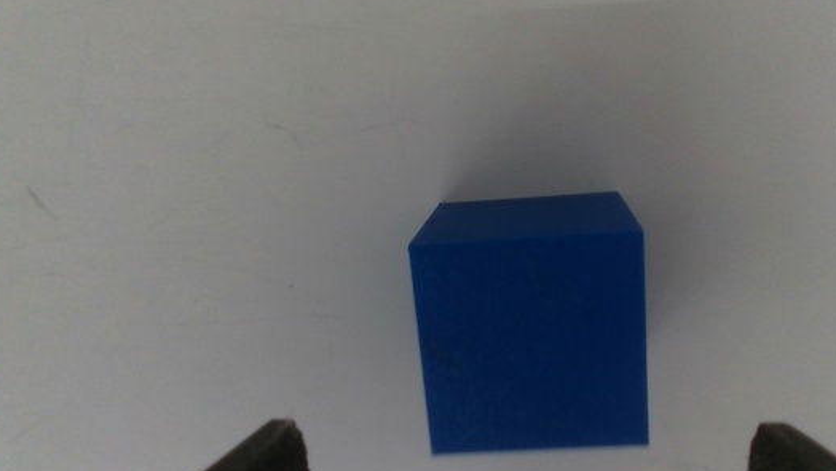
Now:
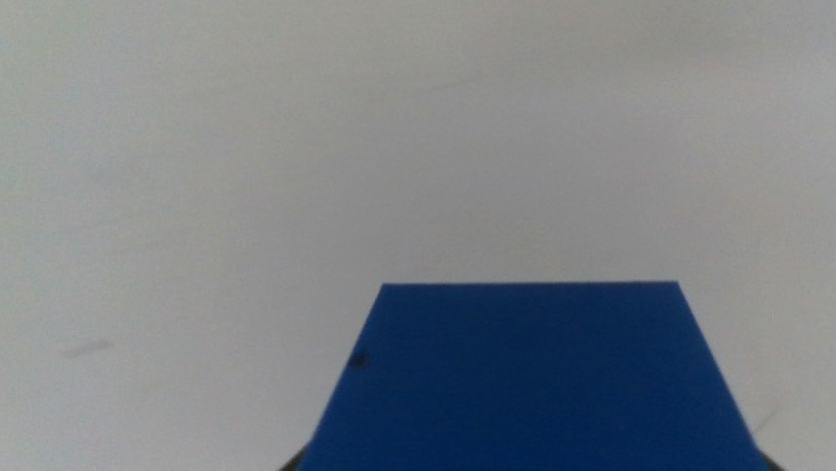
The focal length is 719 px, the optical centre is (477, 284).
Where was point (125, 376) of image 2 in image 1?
[13, 409]
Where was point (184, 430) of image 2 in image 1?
[73, 468]
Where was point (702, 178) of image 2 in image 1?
hidden
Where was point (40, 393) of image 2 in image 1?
out of view
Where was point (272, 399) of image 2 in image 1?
[166, 442]
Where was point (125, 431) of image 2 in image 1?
[12, 466]
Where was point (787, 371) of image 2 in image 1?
[705, 441]
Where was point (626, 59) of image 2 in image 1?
[543, 110]
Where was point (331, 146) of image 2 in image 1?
[233, 182]
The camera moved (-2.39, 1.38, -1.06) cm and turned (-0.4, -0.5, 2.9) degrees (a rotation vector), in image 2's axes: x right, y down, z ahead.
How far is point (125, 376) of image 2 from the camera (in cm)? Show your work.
Match in image 1: (13, 409)
Lens distortion: small
Corrected for the turn = (13, 409) rotated by (0.4, 0.5, -2.9) degrees = (29, 426)
Disparity in x = 29 − 125 = -96 px
Pixels from centre = 29 − 477 = -448 px
Depth = (focal length × move right − pixels from centre × move ahead) / disparity = (719 × (-2.39) − (-448) × (-1.06)) / (-96) = (-1718.41 − 474.88) / (-96) = -2193.29 / (-96) = 22.8 cm
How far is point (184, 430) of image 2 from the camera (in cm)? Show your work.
Match in image 1: (73, 468)
Lens distortion: small
Corrected for the turn = (73, 468) rotated by (0.4, 0.5, -2.9) degrees = (92, 482)
Disparity in x = 92 − 184 = -92 px
Pixels from centre = 92 − 477 = -385 px
Depth = (focal length × move right − pixels from centre × move ahead) / disparity = (719 × (-2.39) − (-385) × (-1.06)) / (-92) = (-1718.41 − 408.1) / (-92) = -2126.51 / (-92) = 23.1 cm
